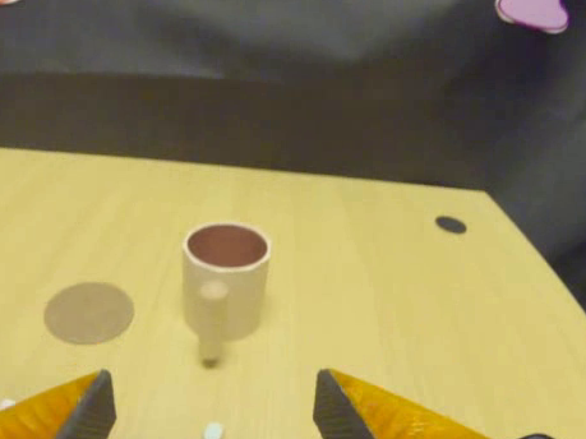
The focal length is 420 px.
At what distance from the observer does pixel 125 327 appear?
13.57 inches

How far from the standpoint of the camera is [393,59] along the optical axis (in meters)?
0.567

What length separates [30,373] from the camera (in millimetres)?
272

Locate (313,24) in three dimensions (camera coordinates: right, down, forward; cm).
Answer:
(4.2, -32.8, 55.0)

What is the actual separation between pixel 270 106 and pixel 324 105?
0.087 m

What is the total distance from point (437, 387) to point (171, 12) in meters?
0.666

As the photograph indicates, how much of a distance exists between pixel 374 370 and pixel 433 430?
0.823 ft

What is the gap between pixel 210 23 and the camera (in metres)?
0.557

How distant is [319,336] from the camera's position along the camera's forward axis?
1.210 feet

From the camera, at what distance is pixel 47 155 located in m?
0.658

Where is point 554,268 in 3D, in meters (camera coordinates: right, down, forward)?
(0.561, 0.121, 0.731)

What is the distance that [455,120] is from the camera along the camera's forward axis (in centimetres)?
61.5

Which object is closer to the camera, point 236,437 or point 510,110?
point 236,437

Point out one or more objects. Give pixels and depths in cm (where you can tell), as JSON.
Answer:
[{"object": "coaster", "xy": [88, 310], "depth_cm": 35.4}, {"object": "cup", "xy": [225, 278]}]

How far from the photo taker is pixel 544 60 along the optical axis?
1.750 feet

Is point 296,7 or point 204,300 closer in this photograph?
point 204,300

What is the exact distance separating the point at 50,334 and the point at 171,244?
195mm

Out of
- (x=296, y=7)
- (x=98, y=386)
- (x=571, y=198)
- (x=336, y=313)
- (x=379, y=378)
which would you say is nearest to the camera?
(x=98, y=386)
